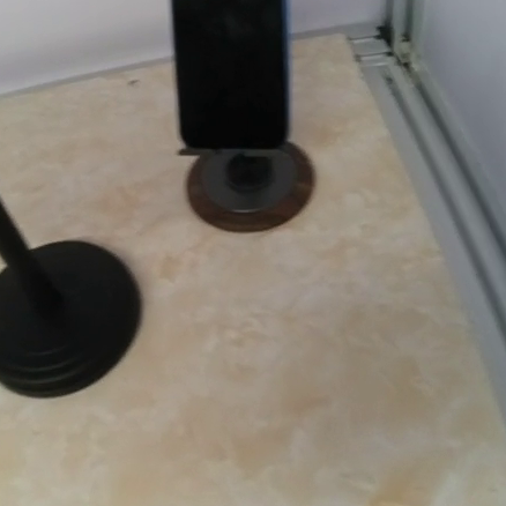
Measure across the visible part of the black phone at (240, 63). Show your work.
True size ≈ 6.8 cm
Edge pixels: (176, 63), (288, 63)
Apparent size = 288 - 176 = 112 px
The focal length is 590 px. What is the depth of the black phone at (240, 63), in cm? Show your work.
Distance from the camera = focal length * true size / apparent size = 590 * 6.8 / 112 = 35.8 cm
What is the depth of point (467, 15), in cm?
42.4
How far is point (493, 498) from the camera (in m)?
0.274
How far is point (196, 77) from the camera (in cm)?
35.1
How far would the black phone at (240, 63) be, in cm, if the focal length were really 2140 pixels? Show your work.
Distance from the camera = focal length * true size / apparent size = 2140 * 6.8 / 112 = 129.9 cm
